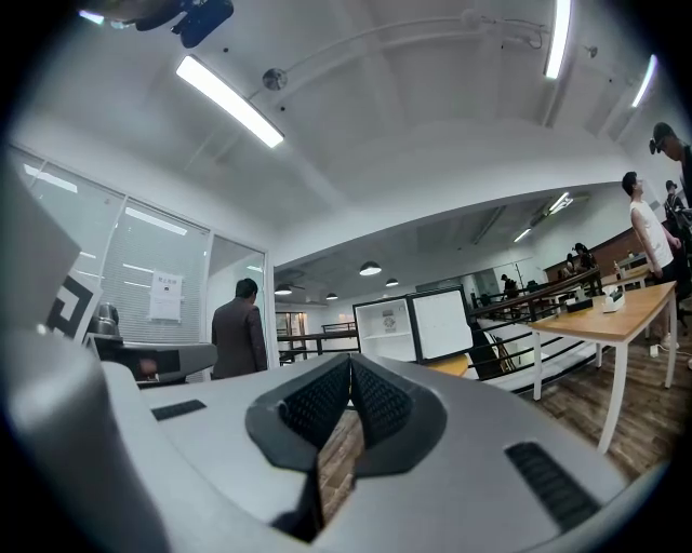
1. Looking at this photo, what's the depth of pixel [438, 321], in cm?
91.6 centimeters.
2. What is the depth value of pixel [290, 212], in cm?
Close to 272.3 centimeters.
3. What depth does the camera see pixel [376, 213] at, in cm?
It's 200.9 centimeters away.
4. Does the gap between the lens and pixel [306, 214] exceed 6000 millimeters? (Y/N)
N.
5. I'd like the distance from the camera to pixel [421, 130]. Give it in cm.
That's 194.2 centimeters.
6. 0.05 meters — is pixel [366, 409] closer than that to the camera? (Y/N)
N.
